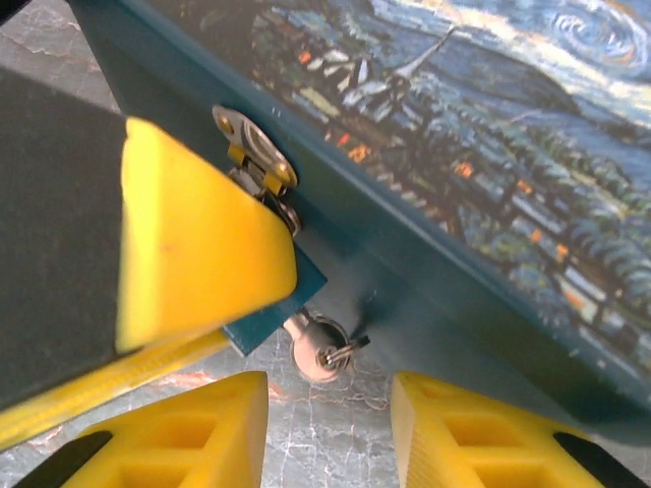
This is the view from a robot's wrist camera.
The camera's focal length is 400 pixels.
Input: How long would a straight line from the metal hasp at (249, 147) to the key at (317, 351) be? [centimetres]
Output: 4.9
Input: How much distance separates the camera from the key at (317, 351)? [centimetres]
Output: 9.4
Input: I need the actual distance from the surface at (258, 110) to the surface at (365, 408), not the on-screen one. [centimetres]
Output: 12.6
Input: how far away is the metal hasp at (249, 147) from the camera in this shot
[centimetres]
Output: 8.3
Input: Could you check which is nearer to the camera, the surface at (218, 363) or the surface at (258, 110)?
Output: surface at (258, 110)
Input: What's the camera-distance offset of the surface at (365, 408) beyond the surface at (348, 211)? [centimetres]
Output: 8.0
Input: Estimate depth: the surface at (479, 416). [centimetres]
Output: 7.1
